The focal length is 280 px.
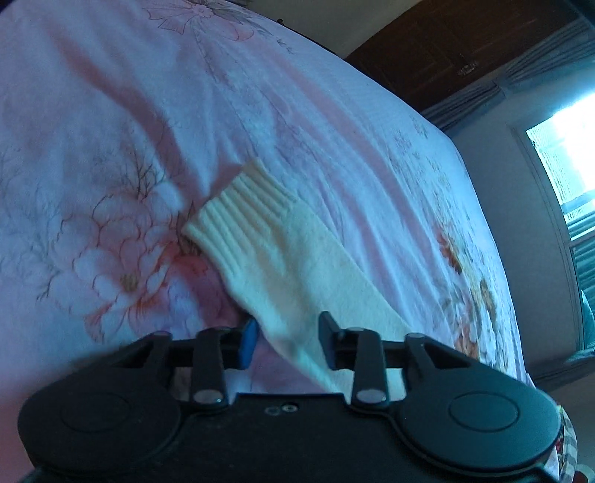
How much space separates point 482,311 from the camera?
1.342 feet

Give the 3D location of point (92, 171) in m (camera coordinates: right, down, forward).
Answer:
(-0.090, -0.036, 0.098)

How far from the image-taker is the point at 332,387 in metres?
0.14

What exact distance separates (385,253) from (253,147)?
141mm

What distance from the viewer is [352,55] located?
189.0cm

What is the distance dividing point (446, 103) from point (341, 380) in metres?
1.88

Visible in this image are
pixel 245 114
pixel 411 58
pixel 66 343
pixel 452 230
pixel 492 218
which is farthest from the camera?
pixel 411 58

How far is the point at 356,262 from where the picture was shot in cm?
19.8

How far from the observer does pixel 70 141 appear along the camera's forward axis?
9.2cm

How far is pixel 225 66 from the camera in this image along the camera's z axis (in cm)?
17.9

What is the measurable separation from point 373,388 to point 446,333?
267mm

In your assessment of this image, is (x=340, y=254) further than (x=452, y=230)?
No

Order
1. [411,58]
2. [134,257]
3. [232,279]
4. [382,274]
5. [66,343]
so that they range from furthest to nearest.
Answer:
[411,58]
[382,274]
[232,279]
[134,257]
[66,343]

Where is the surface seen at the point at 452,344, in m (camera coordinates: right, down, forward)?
(0.192, 0.111, 0.274)

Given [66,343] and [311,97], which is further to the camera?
[311,97]

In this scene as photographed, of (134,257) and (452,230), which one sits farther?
(452,230)

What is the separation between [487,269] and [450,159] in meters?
0.35

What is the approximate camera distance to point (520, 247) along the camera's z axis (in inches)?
51.04

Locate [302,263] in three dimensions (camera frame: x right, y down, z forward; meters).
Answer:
(0.007, 0.007, 0.160)

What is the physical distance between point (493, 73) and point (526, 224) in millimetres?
1015

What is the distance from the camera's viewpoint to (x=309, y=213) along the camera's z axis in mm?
176

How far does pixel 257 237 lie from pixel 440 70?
2106mm

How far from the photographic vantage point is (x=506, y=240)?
53.44 inches
